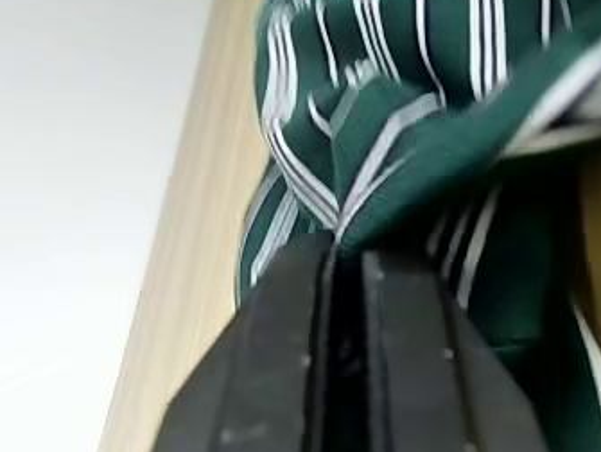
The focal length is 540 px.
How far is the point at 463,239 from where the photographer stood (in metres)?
0.090

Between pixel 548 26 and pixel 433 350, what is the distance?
6.9 cm

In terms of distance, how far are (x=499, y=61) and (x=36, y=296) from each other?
66.9cm

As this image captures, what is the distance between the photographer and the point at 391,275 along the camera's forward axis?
7.5 centimetres

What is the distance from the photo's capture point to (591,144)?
8.4 centimetres

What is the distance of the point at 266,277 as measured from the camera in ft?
0.255

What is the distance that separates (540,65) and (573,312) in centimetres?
4.2

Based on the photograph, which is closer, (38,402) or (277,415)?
(277,415)

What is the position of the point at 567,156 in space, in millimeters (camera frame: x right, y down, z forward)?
(43, -11, 84)

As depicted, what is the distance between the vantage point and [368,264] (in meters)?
0.079

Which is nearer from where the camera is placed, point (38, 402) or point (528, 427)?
point (528, 427)

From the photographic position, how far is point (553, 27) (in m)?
0.096

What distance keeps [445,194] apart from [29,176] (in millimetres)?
703

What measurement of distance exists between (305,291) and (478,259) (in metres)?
0.033

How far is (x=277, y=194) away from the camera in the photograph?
164mm

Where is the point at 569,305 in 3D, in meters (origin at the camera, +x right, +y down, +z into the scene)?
(0.046, 0.014, 0.091)

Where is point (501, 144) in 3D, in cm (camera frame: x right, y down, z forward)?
(3.1, -1.2, 8.0)

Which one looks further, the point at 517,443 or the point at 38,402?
the point at 38,402

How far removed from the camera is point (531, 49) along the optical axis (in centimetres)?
9.8

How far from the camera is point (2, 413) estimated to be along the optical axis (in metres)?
0.625
